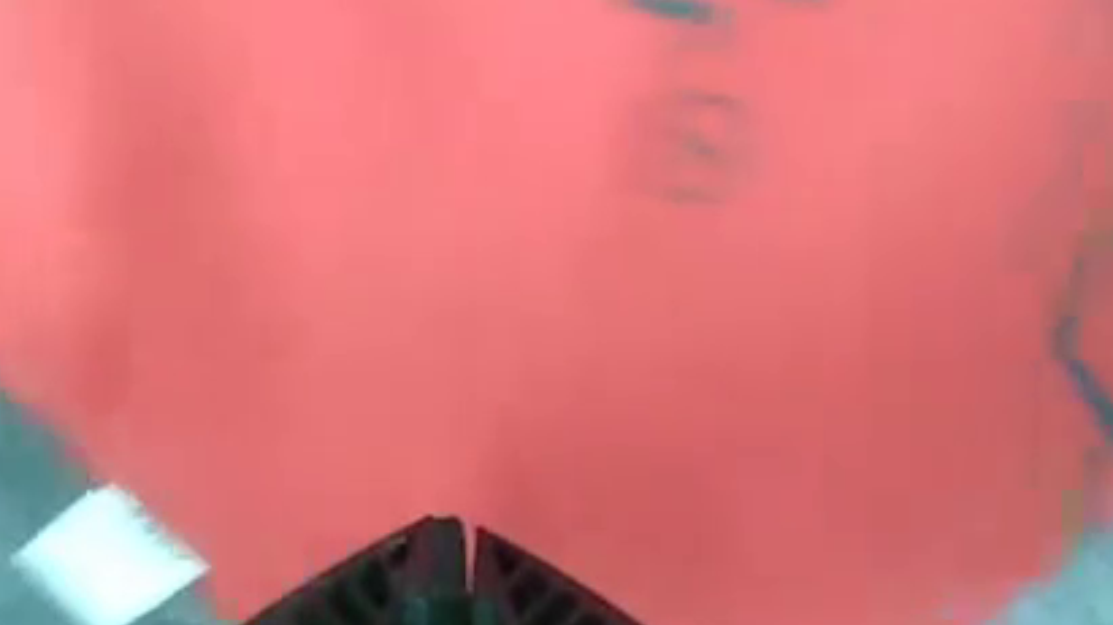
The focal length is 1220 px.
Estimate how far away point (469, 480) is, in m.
0.161
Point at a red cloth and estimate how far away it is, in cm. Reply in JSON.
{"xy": [329, 117], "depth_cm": 14.5}
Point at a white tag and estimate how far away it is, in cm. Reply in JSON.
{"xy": [109, 556], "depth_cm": 16.5}
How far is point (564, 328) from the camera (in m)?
0.154
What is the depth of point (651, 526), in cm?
16.2
